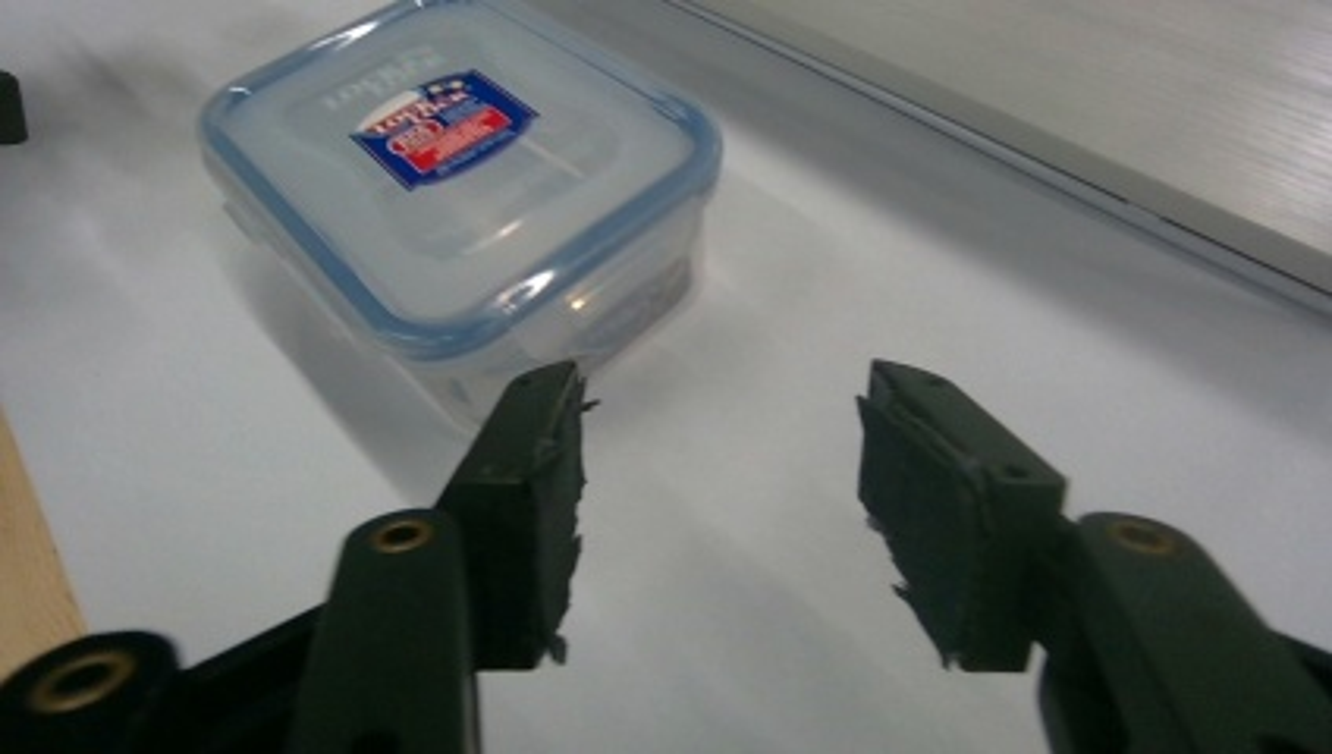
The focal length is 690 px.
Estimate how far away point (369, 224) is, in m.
0.15
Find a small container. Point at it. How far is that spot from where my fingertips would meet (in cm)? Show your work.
Where the fingertips would meet: pixel (719, 416), depth ~ 11.2 cm
Small container: pixel (463, 171), depth ~ 15.2 cm
Ahead = object depth - fingertip depth = 15.2 - 11.2 = 4.0 cm
Right of the fingertips ~ -5.4 cm
Down from the fingertips ~ -5.2 cm
Straight-line distance = sqrt(ahead**2 + right**2 + down**2) = sqrt(4.0**2 + (-5.4)**2 + (-5.2)**2) = 8.5 cm
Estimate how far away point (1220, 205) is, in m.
0.18
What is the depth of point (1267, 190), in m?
0.18
